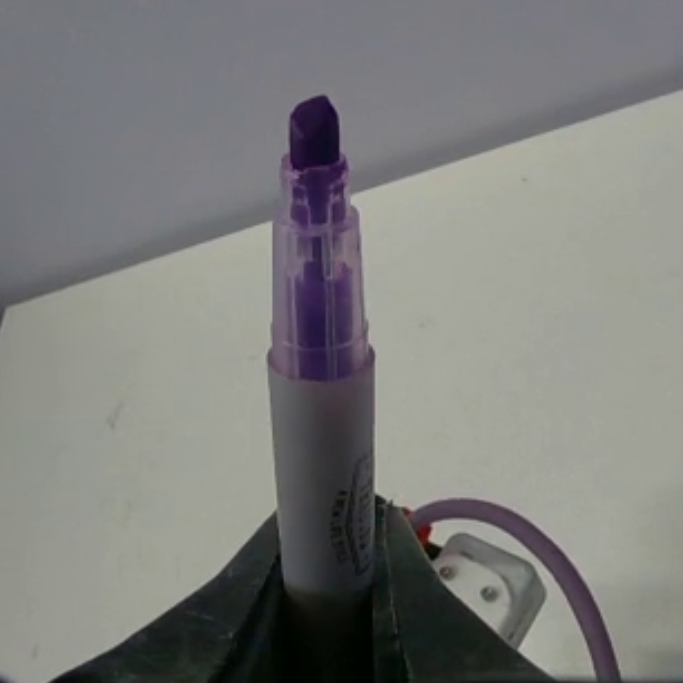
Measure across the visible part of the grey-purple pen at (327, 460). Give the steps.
Physical size: about 1.1 cm
Endpoints: (274, 463), (370, 459)
Apparent size = sqrt((370 - 274)^2 + (463 - 459)^2) = 96 px
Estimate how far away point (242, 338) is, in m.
0.76
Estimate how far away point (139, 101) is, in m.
0.70
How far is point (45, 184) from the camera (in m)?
0.82
